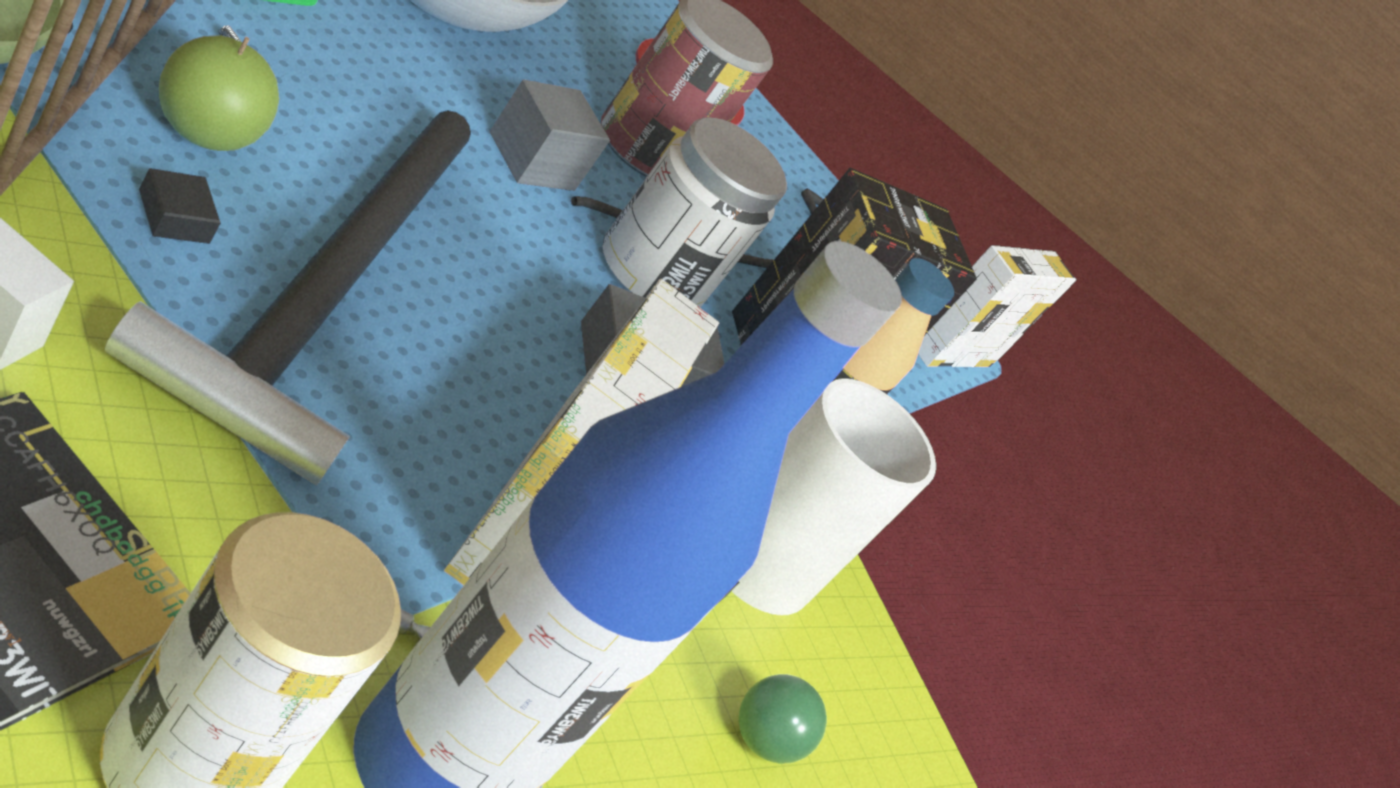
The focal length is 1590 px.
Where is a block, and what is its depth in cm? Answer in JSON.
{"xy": [548, 135], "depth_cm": 96.9}
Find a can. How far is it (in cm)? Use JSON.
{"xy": [255, 660], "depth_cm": 51.2}
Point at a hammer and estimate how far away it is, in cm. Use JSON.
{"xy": [288, 320], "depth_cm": 75.6}
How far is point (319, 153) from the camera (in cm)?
90.0
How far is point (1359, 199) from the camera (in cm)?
310.0
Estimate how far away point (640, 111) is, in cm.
106.1
